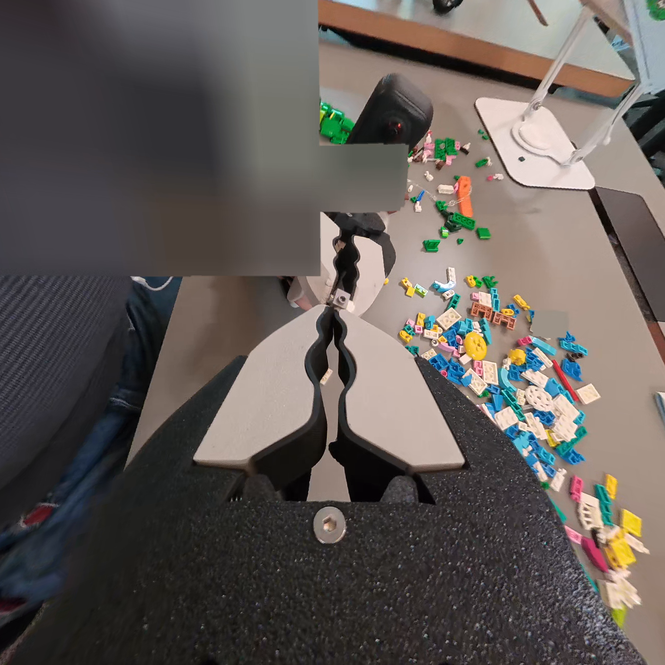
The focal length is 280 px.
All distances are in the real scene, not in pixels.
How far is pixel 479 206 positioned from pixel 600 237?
0.197 m

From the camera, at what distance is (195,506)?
0.181 ft

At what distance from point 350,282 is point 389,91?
5.04 inches

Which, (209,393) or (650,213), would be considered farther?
(650,213)

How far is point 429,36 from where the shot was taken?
51.2 centimetres

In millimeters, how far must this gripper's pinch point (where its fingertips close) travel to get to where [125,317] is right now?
276

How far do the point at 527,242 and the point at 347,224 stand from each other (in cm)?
31.9

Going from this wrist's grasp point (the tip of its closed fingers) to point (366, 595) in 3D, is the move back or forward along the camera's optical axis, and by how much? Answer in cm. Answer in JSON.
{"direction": "back", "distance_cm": 10.1}

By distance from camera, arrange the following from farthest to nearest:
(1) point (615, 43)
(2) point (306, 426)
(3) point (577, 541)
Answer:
(1) point (615, 43), (3) point (577, 541), (2) point (306, 426)

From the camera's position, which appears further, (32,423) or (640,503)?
(640,503)

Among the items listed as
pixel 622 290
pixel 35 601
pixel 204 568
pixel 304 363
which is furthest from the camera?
pixel 622 290

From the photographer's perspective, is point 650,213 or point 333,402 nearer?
point 333,402

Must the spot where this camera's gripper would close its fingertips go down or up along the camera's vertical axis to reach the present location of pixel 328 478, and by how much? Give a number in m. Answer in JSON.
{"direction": "down", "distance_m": 0.135}

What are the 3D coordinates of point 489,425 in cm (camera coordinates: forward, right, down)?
(7.2, 4.1, 2.4)

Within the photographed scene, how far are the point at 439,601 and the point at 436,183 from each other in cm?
47.4

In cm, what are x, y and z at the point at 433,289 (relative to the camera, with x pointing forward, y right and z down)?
(33.6, 12.2, -5.2)

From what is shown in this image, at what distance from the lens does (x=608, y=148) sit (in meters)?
0.531

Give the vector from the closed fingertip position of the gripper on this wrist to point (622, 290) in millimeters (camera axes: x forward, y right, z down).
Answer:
(244, 402, -49)

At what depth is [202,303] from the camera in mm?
282

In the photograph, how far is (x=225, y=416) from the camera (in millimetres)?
74

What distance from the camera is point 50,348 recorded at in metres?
0.175

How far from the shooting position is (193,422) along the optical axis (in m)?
0.072

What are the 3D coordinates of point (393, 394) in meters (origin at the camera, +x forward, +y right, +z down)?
(0.081, 0.018, 0.018)

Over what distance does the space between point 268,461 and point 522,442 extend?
11.70 inches

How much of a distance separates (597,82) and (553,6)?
0.285 m

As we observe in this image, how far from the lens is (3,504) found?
22.2 cm

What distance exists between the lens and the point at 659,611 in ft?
0.784
